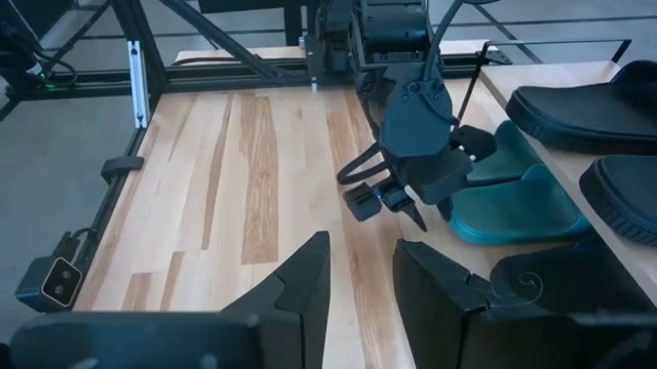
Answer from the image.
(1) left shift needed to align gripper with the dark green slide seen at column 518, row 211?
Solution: no
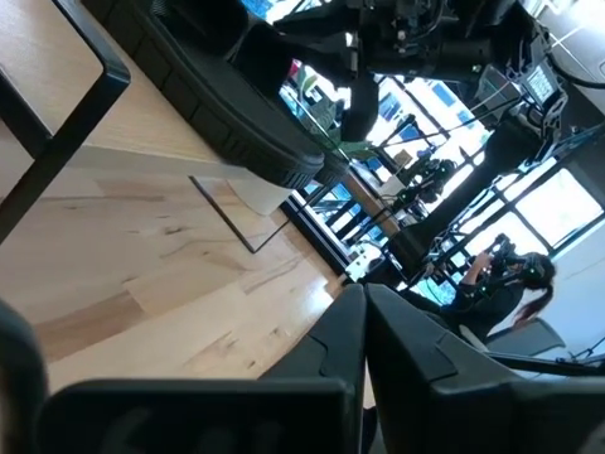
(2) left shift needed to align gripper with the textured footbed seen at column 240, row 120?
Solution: yes
